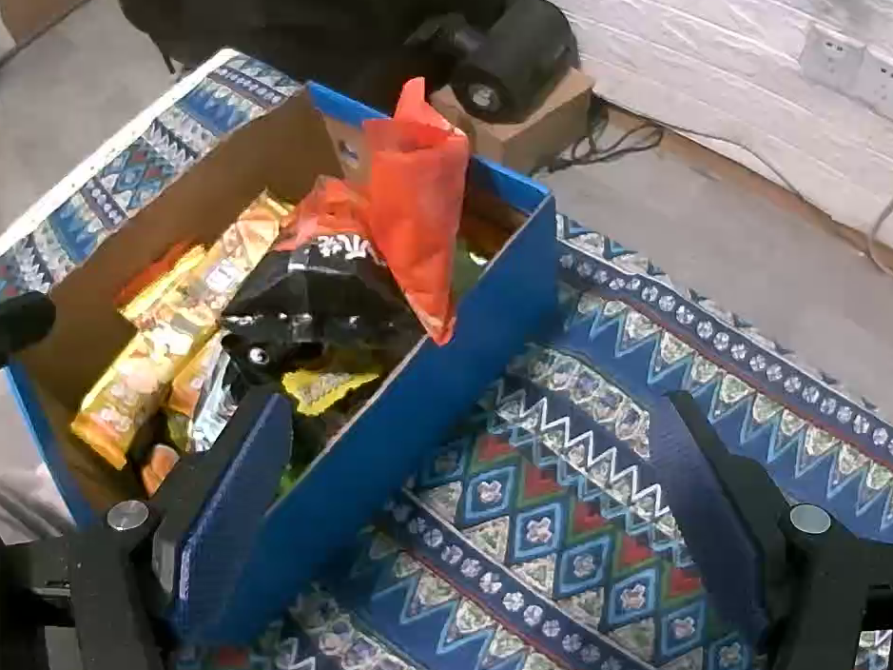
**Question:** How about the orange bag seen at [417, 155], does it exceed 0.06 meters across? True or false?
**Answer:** false

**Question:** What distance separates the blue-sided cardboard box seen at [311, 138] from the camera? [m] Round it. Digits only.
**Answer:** 0.45

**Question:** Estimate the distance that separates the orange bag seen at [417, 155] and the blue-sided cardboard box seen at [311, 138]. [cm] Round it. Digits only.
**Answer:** 23

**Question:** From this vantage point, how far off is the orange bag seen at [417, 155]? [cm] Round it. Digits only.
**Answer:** 25

